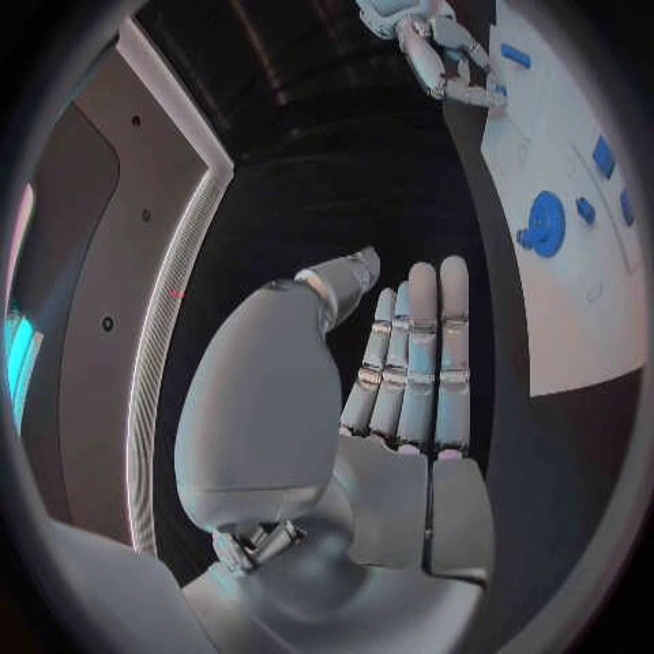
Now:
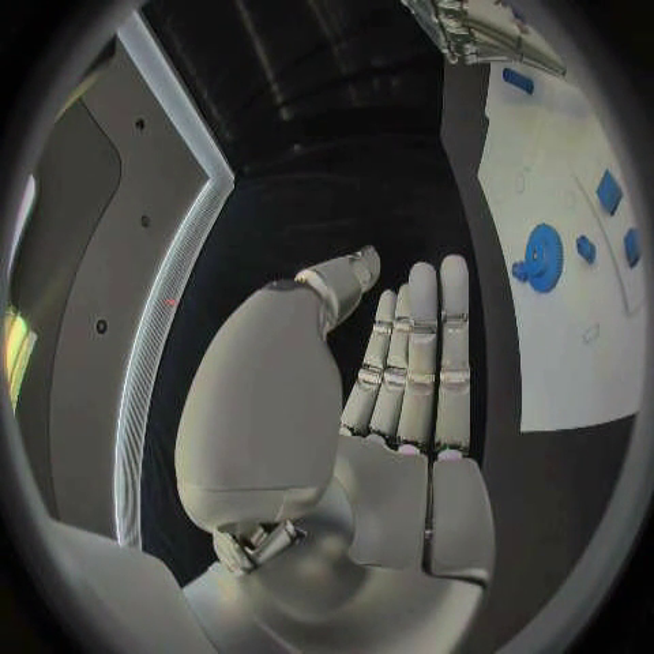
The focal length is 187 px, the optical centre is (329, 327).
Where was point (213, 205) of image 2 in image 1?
[213, 194]
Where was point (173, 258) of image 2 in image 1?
[175, 249]
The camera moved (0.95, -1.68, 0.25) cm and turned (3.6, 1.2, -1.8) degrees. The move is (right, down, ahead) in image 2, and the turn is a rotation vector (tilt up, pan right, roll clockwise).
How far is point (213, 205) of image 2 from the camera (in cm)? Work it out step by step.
Match in image 1: (213, 194)
Lens distortion: too large to triangulate
Depth by eye ≈ 119.7 cm
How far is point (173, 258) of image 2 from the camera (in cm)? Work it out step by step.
Match in image 1: (175, 249)
Lens distortion: too large to triangulate
Depth by eye ≈ 98.5 cm
